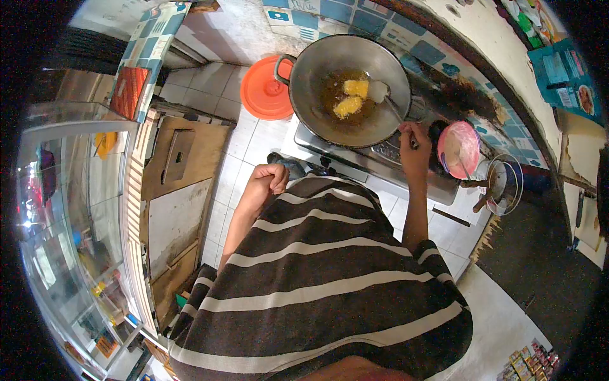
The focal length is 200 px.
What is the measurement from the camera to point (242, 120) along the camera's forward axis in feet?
4.339

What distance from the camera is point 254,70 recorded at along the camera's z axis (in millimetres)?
906

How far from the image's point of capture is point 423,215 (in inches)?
14.89

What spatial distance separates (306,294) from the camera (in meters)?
0.202

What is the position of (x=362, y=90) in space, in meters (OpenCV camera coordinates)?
(0.160, -0.348, 0.580)

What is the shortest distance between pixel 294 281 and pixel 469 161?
772 millimetres

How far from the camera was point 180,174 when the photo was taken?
0.832 meters

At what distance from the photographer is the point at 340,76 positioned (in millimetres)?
561

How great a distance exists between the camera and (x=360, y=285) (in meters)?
0.208

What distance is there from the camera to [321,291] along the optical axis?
204 millimetres

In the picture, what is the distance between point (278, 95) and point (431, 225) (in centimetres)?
149.4

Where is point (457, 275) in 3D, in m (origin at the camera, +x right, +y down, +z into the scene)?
(1.636, 0.955, 1.644)

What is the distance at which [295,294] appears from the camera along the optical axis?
0.203 m

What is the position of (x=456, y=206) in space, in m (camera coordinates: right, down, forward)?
(0.773, 0.074, 0.859)

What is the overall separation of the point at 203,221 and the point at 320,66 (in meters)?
1.376
